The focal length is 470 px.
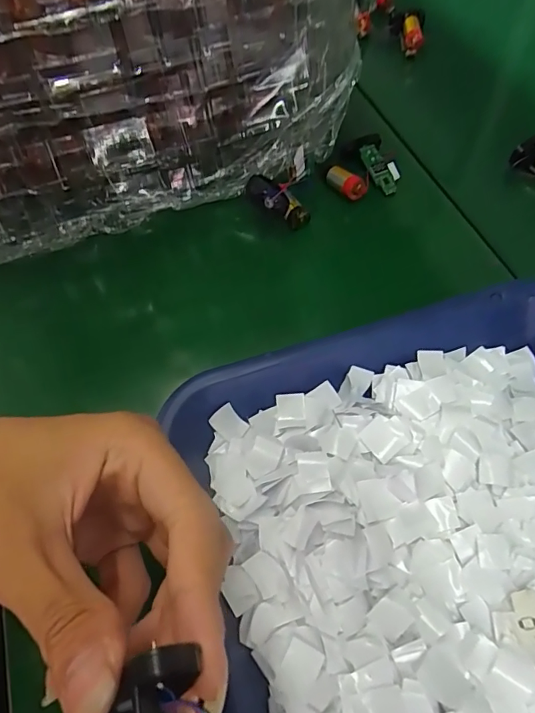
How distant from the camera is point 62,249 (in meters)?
0.347

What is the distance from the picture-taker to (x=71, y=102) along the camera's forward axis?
260mm

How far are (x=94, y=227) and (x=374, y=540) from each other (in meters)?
0.283

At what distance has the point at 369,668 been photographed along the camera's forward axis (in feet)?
0.645

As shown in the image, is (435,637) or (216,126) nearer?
(435,637)

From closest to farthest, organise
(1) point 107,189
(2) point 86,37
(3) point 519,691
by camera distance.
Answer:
1. (3) point 519,691
2. (2) point 86,37
3. (1) point 107,189

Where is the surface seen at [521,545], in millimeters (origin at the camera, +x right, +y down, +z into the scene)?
(116, 86, 216)

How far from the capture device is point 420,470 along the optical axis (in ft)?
0.758

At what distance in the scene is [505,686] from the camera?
0.188 metres

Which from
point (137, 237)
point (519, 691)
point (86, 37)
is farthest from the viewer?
point (137, 237)

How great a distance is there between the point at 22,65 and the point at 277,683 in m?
0.304

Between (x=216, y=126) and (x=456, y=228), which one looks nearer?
(x=216, y=126)

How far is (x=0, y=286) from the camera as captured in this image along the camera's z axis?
1.156 feet

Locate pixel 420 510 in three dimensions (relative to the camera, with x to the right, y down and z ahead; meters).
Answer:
(0.074, 0.074, 0.228)

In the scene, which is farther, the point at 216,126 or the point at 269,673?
the point at 216,126

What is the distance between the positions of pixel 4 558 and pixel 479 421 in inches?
8.50

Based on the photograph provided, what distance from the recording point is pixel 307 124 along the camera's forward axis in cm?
32.1

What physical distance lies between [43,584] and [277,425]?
0.144 meters

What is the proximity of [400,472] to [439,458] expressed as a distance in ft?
0.079

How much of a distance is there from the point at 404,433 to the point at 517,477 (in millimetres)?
57

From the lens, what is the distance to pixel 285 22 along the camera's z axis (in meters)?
0.263

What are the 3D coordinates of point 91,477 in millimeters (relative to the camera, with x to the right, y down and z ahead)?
(-58, 40, 156)

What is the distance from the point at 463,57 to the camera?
799 mm
